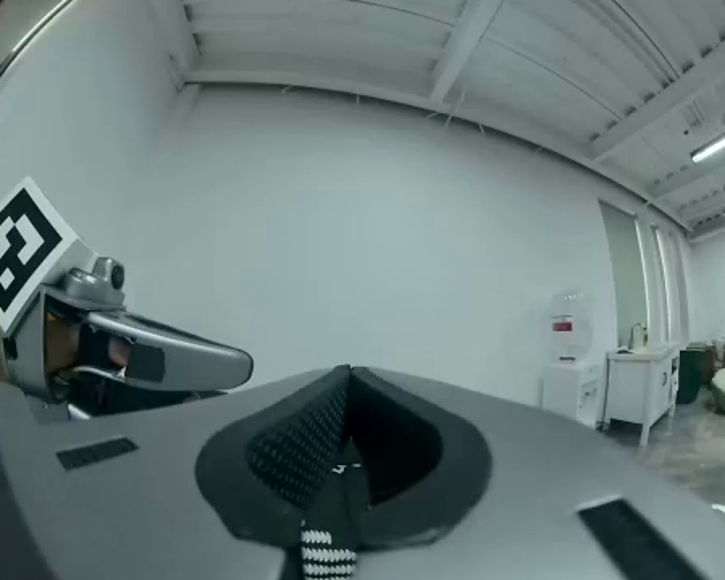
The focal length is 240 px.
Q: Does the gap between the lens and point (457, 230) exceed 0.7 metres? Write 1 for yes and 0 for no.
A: 1
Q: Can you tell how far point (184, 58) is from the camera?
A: 105 centimetres.
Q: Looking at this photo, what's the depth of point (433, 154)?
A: 174 centimetres.
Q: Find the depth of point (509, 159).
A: 193 centimetres.
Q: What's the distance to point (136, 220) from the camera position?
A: 122 centimetres.
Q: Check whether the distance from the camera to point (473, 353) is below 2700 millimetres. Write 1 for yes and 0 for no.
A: 1
